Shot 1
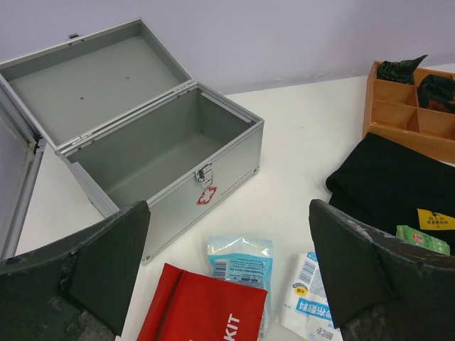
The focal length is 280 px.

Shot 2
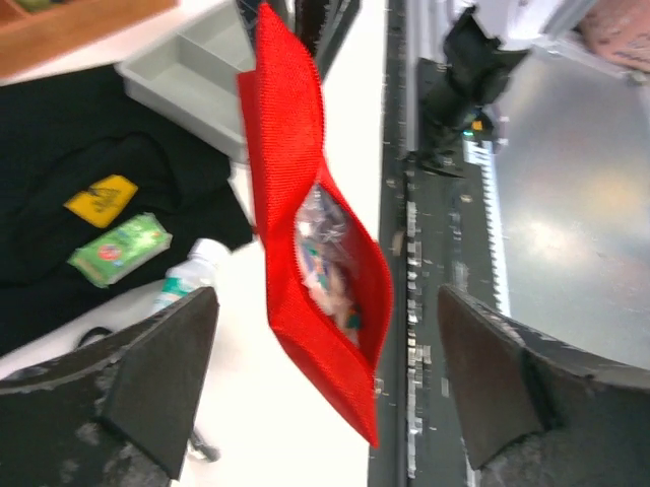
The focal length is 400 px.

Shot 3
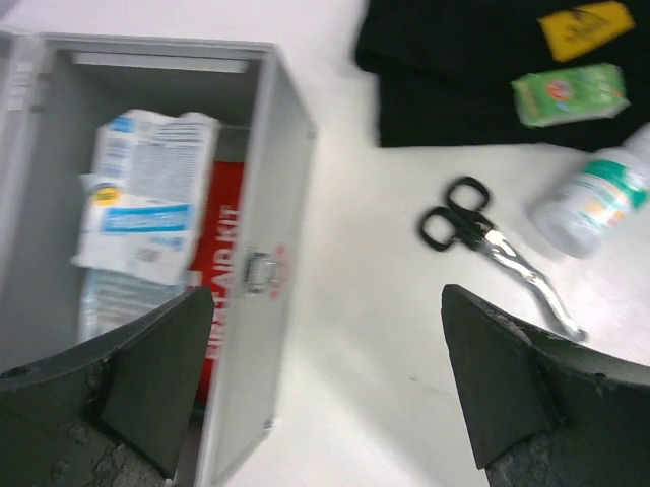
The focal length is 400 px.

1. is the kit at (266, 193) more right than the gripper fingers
No.
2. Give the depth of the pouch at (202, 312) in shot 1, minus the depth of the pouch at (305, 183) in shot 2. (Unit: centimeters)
17.0 cm.
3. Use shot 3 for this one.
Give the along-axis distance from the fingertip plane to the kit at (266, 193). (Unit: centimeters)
8.8 cm.
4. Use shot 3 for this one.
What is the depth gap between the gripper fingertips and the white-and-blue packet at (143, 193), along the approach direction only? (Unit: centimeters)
11.5 cm.
